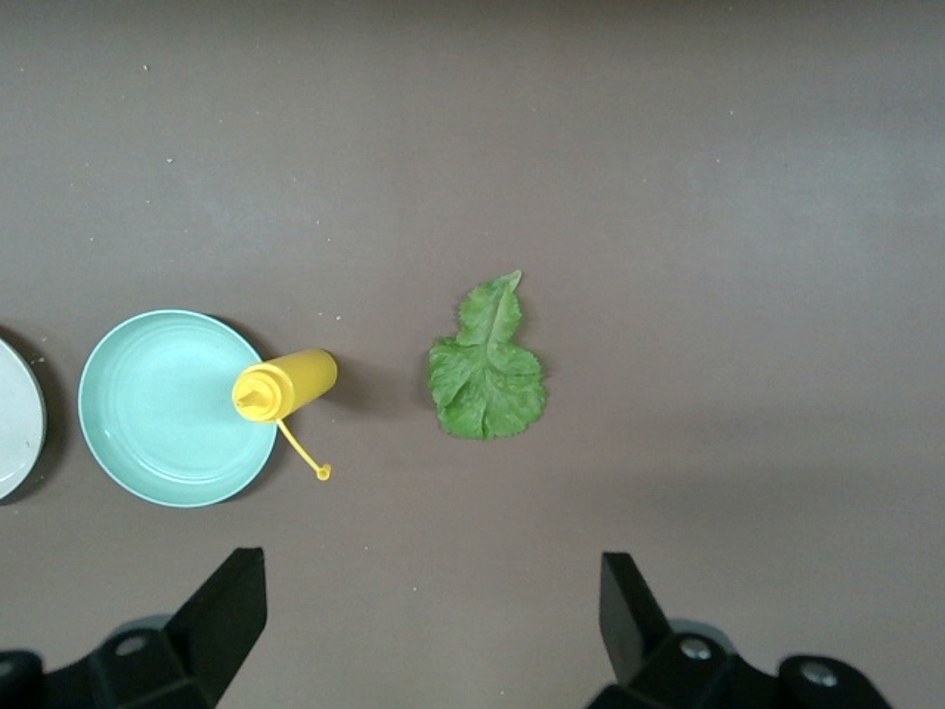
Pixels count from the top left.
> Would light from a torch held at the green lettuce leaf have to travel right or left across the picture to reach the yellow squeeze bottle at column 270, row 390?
Left.
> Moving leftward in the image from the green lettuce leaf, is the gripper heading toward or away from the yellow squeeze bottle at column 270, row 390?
Toward.
